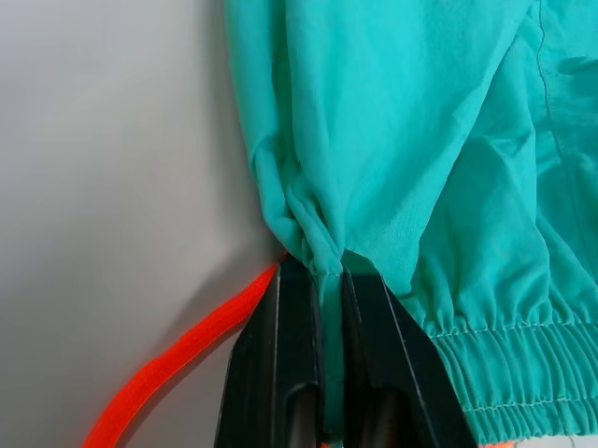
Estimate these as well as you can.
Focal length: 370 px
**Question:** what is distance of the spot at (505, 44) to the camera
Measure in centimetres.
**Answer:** 13.0 centimetres.

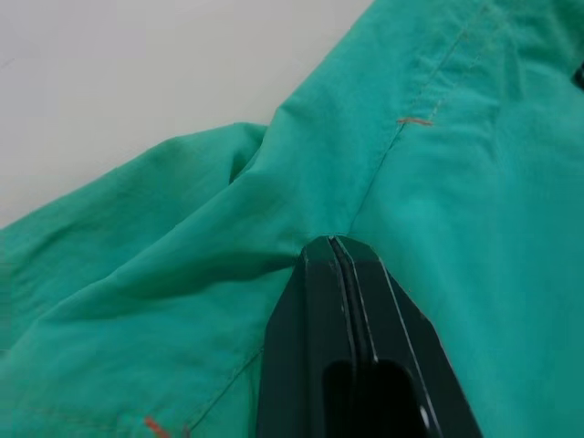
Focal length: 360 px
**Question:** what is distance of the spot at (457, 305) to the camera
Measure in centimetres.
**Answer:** 8.9 centimetres.

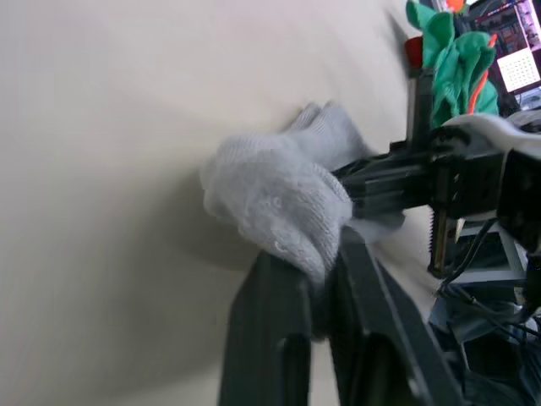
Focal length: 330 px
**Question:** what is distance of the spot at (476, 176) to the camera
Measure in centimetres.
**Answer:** 16.4 centimetres.

